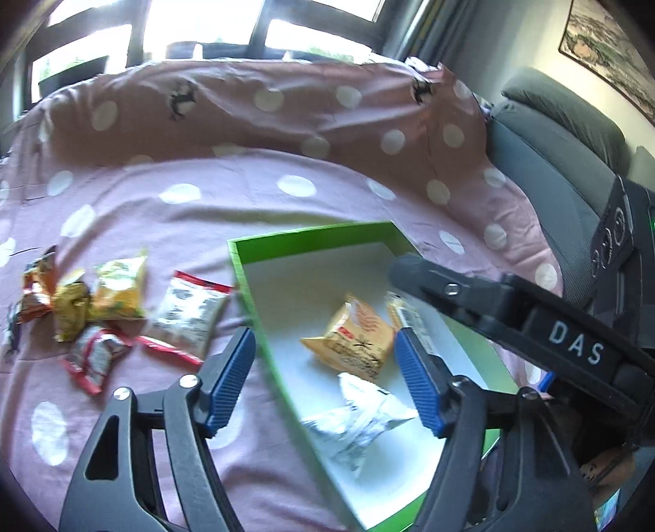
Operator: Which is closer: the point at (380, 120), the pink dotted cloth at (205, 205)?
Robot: The pink dotted cloth at (205, 205).
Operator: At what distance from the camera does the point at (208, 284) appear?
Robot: 0.249 m.
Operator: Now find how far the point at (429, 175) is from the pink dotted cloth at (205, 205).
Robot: 0.542 m.
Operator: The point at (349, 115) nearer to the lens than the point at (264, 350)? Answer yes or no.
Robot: No.
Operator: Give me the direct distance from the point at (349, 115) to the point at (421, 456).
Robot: 0.642 m.
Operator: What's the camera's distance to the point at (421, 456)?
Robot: 0.184 m.
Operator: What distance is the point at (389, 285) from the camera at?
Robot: 0.323 m.
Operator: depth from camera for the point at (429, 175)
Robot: 0.596 m.
